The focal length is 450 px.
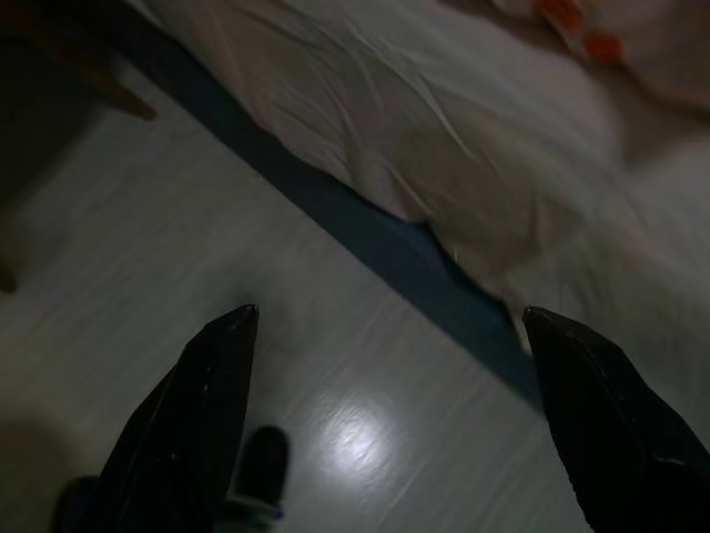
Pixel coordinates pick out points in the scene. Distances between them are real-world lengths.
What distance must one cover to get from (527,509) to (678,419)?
70.6 cm

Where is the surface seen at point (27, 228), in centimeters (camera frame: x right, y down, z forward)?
(-60.0, -6.0, 83.9)

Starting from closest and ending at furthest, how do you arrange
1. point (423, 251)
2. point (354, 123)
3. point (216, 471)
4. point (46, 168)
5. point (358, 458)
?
point (216, 471), point (354, 123), point (423, 251), point (358, 458), point (46, 168)

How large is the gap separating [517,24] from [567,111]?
2.85 inches

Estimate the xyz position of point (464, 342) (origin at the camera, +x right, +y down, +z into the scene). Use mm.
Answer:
(170, 126, 702)

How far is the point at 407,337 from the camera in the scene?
29.02 inches

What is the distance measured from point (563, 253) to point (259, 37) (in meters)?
0.324

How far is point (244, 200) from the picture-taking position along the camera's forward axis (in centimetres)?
83.2

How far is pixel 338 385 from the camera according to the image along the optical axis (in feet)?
2.324

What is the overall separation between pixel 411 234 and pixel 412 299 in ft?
0.620

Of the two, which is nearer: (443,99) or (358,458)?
(443,99)

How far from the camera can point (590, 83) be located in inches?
12.76

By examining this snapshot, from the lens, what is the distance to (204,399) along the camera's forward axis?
0.076 m

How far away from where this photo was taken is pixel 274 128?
19.77 inches

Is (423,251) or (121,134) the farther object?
(121,134)

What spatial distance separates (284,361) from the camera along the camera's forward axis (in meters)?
0.720

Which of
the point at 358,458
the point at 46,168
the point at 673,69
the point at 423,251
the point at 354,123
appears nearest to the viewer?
the point at 673,69

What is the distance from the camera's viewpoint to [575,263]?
1.163ft

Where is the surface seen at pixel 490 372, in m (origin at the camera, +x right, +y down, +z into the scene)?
(0.218, 0.177, 0.723)

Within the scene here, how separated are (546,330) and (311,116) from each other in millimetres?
392

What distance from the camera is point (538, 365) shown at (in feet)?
0.341

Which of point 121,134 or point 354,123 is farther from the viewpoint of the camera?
point 121,134

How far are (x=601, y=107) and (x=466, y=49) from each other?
0.343 feet
